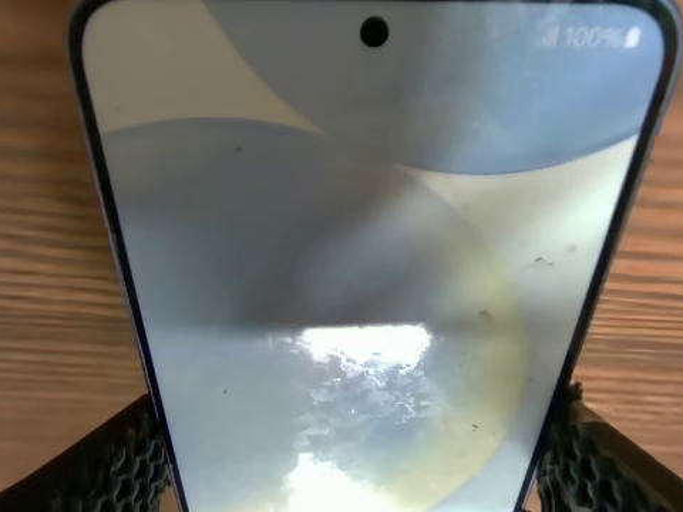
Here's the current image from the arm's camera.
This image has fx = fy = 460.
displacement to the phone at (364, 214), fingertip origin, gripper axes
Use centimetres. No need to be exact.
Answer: The move is 1 centimetre right, 5 centimetres up and 1 centimetre back.
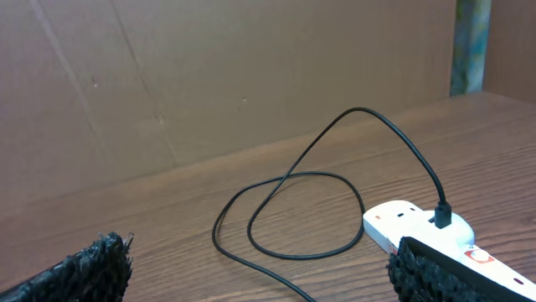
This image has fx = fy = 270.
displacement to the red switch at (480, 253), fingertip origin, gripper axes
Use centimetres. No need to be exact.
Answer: The move is 20 centimetres right, 12 centimetres down and 11 centimetres forward.
